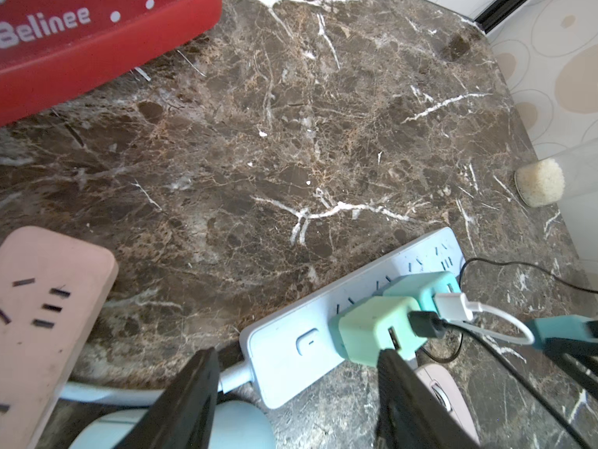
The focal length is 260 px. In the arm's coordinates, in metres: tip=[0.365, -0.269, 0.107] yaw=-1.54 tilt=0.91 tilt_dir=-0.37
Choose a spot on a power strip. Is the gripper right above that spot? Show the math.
Power strip: at (289, 352)
Going straight down, the gripper lands at: (241, 344)
Gap right in the image ≈ 0.030 m
Gap up in the image ≈ -0.005 m
Image right, in the arm's axes = (cos(yaw), sin(yaw)) = (cos(-1.54), sin(-1.54)) = (0.031, -1.000)
Image up, in the arm's axes = (-sin(yaw), cos(yaw)) = (1.000, 0.031)
Move = gap right × image right + gap up × image up = 0.030 × (0.031, -1.000) + (-0.005) × (1.000, 0.031) = (-0.004, -0.030) m
Goal = tip + move = (0.365, -0.269) + (-0.004, -0.030) = (0.361, -0.299) m
Distance to move = √((-0.004)² + (-0.030)²) = 0.030 m
Lined up (within 0.02 m)? 0.030 ≥ 0.02, so no
